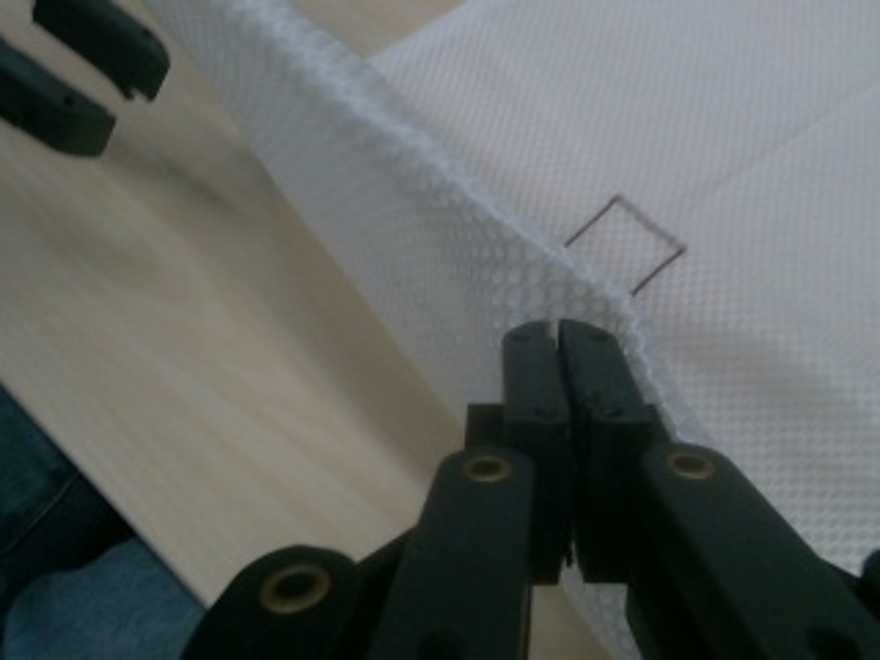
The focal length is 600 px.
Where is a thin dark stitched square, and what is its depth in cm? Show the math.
Position in the image: (622, 243)
Opposite edges: (594, 214), (654, 274)
Size in pixels = √((654 − 594)² + (274 − 214)²) = 85 px
True size ≈ 3.2 cm
Distance = focal length × true size ÷ size in pixels = 600 × 3.2 ÷ 85 = 22.6 cm
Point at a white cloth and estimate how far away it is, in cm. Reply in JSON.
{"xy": [798, 177], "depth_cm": 23.3}
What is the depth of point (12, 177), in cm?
24.5
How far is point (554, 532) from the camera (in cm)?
7.8
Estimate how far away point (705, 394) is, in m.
0.20
